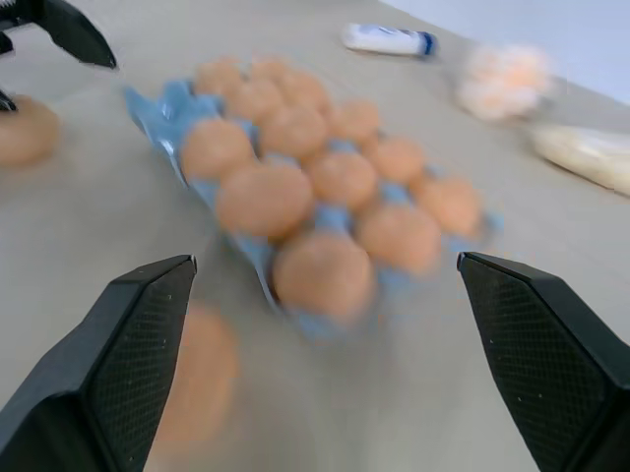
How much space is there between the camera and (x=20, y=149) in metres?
0.237

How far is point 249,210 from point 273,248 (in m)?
0.021

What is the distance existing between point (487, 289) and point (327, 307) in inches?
3.12

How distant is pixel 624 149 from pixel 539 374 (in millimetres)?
375

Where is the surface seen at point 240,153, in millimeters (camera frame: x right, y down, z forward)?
(-39, -47, 224)

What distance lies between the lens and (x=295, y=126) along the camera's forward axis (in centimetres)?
25.1

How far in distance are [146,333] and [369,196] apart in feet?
0.545

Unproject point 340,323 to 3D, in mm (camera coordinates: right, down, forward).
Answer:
(13, 37, 162)

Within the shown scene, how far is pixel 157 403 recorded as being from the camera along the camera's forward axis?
7.6 cm

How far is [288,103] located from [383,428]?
21.7 cm

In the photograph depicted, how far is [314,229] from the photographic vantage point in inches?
7.41

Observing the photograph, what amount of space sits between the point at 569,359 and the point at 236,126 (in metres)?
0.208

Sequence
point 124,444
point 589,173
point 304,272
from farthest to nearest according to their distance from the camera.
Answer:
point 589,173 > point 304,272 > point 124,444

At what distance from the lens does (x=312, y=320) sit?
6.36 inches

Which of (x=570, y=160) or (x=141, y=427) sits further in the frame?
(x=570, y=160)

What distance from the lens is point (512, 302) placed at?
78 millimetres

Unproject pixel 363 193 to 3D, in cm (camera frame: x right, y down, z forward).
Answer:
(3.1, -2.4, 21.9)

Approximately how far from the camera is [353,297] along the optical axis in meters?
0.163

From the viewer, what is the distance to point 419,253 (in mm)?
196

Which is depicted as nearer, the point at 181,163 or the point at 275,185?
the point at 275,185

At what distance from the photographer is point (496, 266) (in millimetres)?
87

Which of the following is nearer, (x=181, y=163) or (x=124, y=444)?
(x=124, y=444)

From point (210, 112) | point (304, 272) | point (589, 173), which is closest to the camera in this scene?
point (304, 272)
